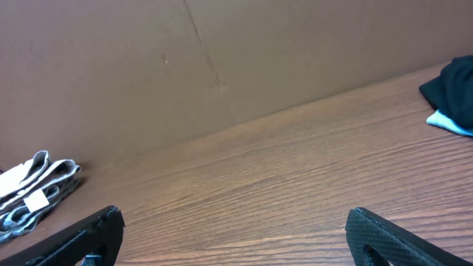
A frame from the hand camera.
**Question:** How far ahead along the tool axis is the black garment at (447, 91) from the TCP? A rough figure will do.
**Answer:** 30 cm or so.

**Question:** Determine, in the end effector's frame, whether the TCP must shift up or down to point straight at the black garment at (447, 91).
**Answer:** You'd move down.

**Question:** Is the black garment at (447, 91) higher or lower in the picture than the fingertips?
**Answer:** In the picture, the black garment at (447, 91) appears higher than the fingertips.

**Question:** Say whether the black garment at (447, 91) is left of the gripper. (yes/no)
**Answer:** no

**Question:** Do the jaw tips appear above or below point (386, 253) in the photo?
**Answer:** In the photo, the jaw tips are above point (386, 253).

